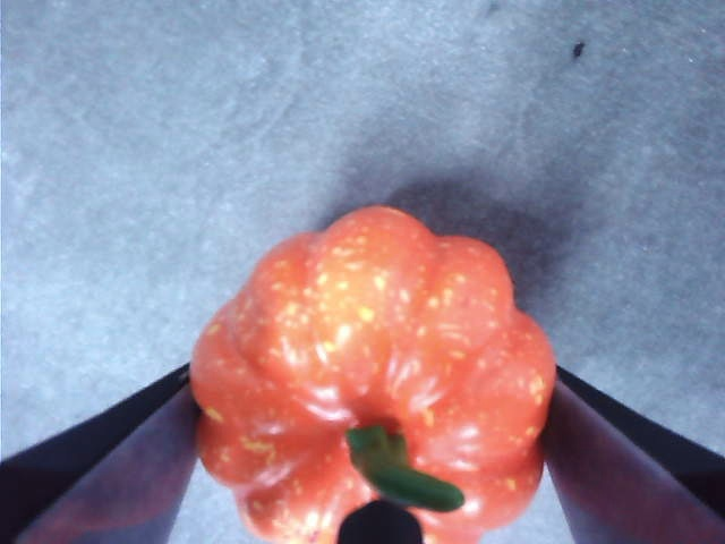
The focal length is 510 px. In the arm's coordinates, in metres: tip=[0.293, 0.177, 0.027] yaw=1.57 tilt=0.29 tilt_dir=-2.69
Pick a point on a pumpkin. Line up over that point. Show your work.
Pumpkin: pixel (374, 329)
Going straight down, the gripper lands at: (371, 368)
Error right in the image ~ 0.005 m
Error up in the image ~ 0.020 m
Image right, in the arm's axes = (cos(yaw), sin(yaw)) = (cos(1.57), sin(1.57)) = (0.001, 1.000)
Image up, in the arm's axes = (-sin(yaw), cos(yaw)) = (-1.000, 0.001)
Move = error right * image right + error up * image up = 0.005 * (0.001, 1.000) + 0.020 * (-1.000, 0.001) = (-0.020, 0.005) m
Goal = tip + move = (0.293, 0.177) + (-0.020, 0.005) = (0.273, 0.182) m
Length of the move = sqrt((-0.020)**2 + 0.005**2) = 0.021 m
Lined up already (within 0.02 m)? 0.021 >= 0.02, so no
